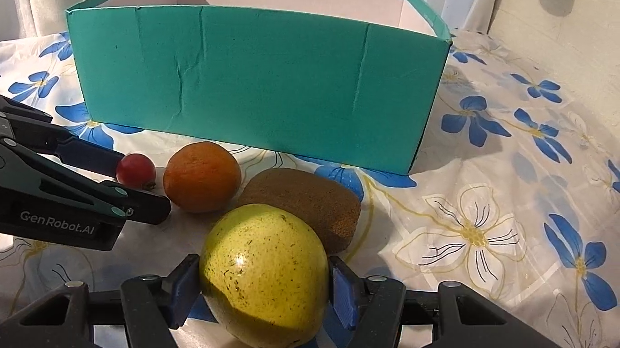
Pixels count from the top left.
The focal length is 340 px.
which direction does the small red fruit @ (136, 168) need to be dragged to reach the teal cardboard box @ (258, 80), right or left?
right

Is the teal cardboard box @ (258, 80) supposed to come closer to the camera or go farther from the camera to get to the yellow-green pear @ (264, 275)?
closer

Is the orange mandarin @ (202, 176) too wide for fingers limited to a 0.02 metres opening? Write 1 for yes and 0 for no.
1

Hey, in this wrist-cam shot, is the yellow-green pear @ (264, 275) down or up from the small red fruit @ (136, 168)?
down

Does the orange mandarin @ (202, 176) need moving right or left to be centred horizontally in the frame?
right

